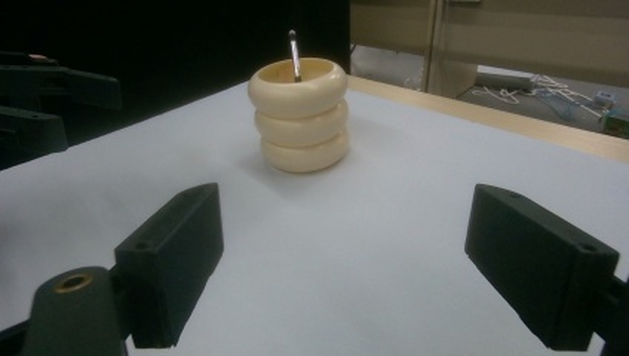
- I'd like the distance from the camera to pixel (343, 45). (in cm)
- Around 157.0 cm.
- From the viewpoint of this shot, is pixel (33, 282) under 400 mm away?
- Yes.
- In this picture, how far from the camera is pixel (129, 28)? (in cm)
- Around 73.3 cm.
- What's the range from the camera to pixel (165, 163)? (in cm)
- Around 39.4 cm.
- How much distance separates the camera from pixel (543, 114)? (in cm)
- Around 182.1 cm.
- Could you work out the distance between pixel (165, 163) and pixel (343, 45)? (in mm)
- Around 1377 mm.
